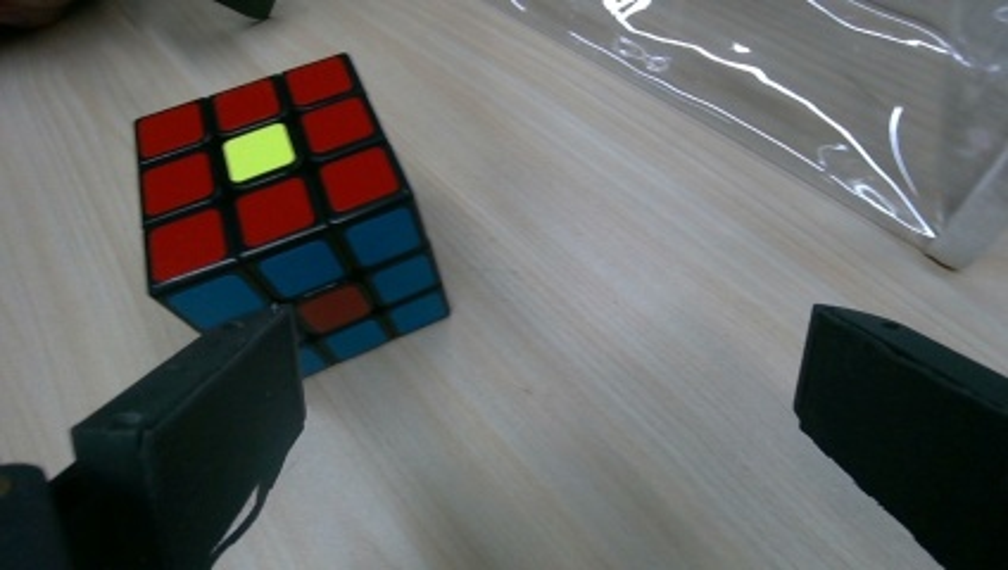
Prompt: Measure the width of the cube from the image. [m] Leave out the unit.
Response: 0.055

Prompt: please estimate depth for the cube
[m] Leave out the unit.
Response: 0.111

